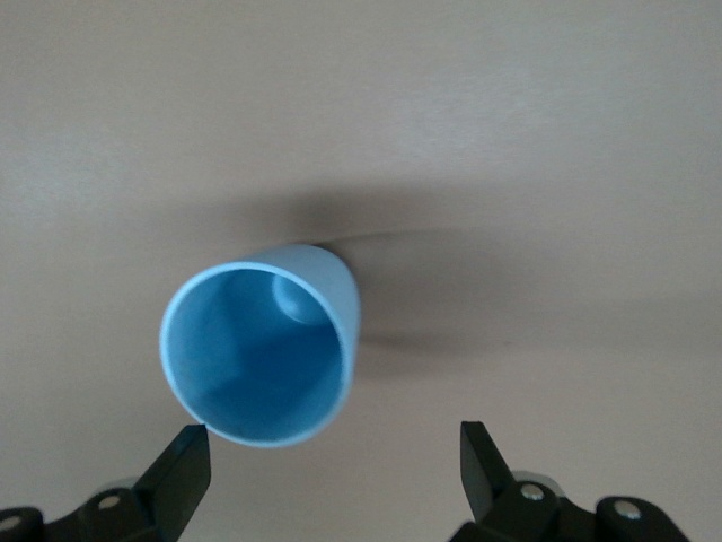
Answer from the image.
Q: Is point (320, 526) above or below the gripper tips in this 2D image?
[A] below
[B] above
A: [A] below
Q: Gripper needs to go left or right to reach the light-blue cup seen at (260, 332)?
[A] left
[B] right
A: [A] left
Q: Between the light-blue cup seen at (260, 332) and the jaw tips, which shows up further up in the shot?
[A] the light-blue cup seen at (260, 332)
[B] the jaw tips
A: [A] the light-blue cup seen at (260, 332)
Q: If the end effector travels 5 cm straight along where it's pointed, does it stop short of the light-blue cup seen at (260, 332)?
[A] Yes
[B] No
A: [A] Yes
